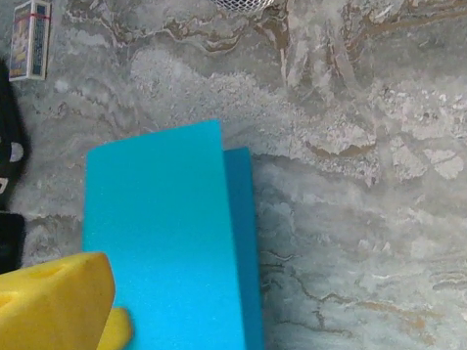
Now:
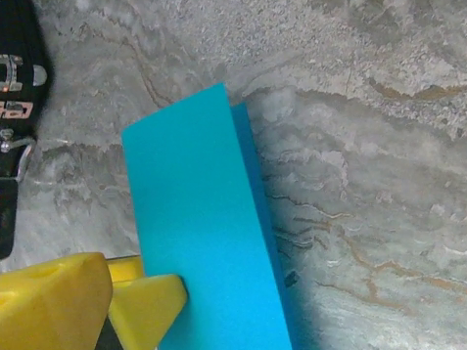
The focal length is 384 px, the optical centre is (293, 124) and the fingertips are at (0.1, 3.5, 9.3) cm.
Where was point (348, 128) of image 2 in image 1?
[292, 183]
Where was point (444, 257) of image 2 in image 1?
[372, 283]
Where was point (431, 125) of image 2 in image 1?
[353, 176]
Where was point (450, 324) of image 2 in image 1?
[382, 339]
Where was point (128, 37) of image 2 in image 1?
[105, 114]
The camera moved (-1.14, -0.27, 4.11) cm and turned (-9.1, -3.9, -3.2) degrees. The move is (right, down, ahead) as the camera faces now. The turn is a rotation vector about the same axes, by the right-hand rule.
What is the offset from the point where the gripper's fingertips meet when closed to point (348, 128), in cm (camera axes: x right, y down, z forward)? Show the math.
Same point in image 1: (292, 183)
Lens distortion: small
With the camera's turn undone = (292, 183) rotated by (9.1, 3.9, 3.2) degrees = (317, 122)
Shift in x = 317 - 348 = -31 px
Pixels from centre = 317 - 293 = 24 px
Depth = (focal length × move right - pixels from centre × move ahead) / shift = (384 × (-1.14) - 24 × 4.11) / (-31) = (-437.76 - 98.64) / (-31) = -536.4 / (-31) = 17.3 cm
Right of the camera = (x - centre x) × depth / focal length = (348 - 293) × 17.3 / 384 = 2.5 cm
Down from the camera = (y - centre y) × depth / focal length = (128 - 124) × 17.3 / 384 = 0.2 cm
Offset = (right, down, depth) - fingertips = (2.5, 0.2, 17.3) - (0.1, 3.5, 9.3) = (2.4, -3.3, 8.0) cm
If I closed now, would that point be between the fingertips? no
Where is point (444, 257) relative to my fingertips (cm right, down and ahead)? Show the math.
Same point in image 1: (372, 283)
Lens distortion: small
With the camera's turn undone = (372, 283) rotated by (9.1, 3.9, 3.2) degrees = (388, 222)
Shift in x = 388 - 444 = -56 px
Pixels from centre = 388 - 293 = 95 px
Depth = (focal length × move right - pixels from centre × move ahead) / shift = (384 × (-1.14) - 95 × 4.11) / (-56) = (-437.76 - 390.45) / (-56) = -828.21 / (-56) = 14.8 cm
Right of the camera = (x - centre x) × depth / focal length = (444 - 293) × 14.8 / 384 = 5.8 cm
Down from the camera = (y - centre y) × depth / focal length = (257 - 124) × 14.8 / 384 = 5.1 cm
Offset = (right, down, depth) - fingertips = (5.8, 5.1, 14.8) - (0.1, 3.5, 9.3) = (5.7, 1.6, 5.5) cm
If I closed now, would that point be between the fingertips? no
